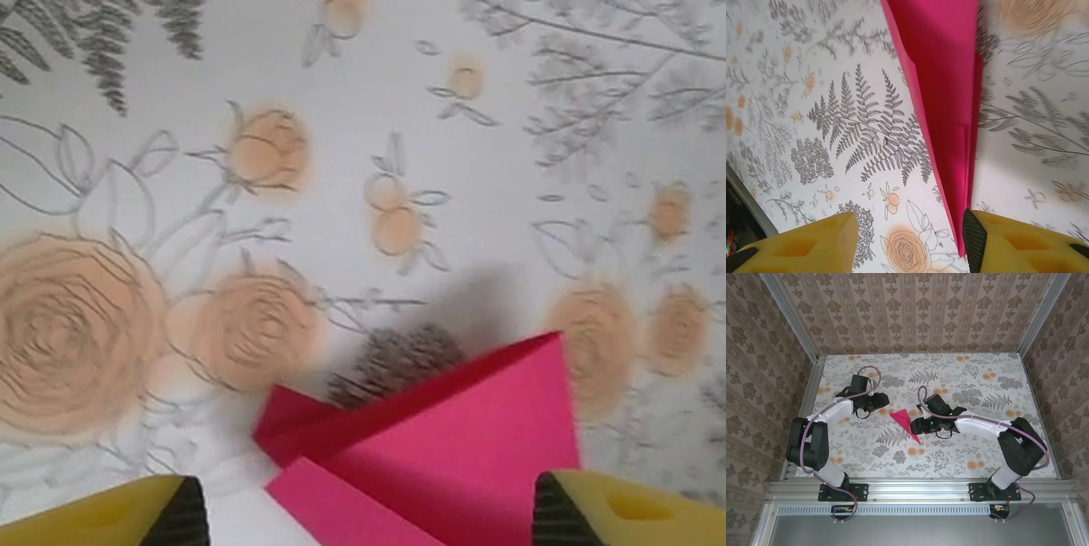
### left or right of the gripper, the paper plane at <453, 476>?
right

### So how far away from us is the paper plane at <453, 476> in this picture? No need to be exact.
7 inches

